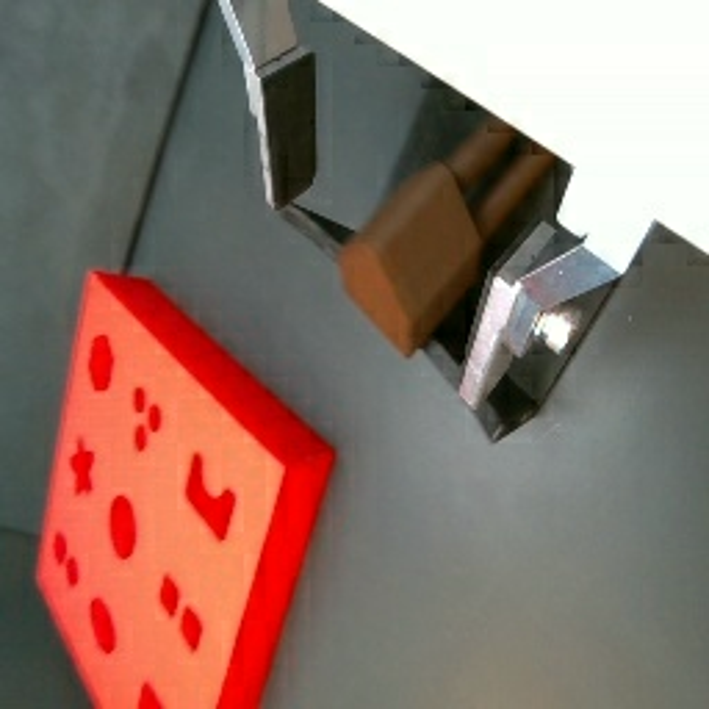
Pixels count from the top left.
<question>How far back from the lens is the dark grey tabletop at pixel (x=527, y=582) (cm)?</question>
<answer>21.0</answer>
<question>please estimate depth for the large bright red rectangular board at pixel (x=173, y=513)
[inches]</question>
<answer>11.2</answer>
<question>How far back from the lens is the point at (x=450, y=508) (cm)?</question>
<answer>23.2</answer>
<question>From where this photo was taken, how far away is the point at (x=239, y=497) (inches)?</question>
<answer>9.8</answer>
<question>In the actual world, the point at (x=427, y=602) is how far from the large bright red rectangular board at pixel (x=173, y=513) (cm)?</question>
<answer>16.7</answer>
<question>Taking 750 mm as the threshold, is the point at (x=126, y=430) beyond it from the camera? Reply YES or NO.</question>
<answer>NO</answer>
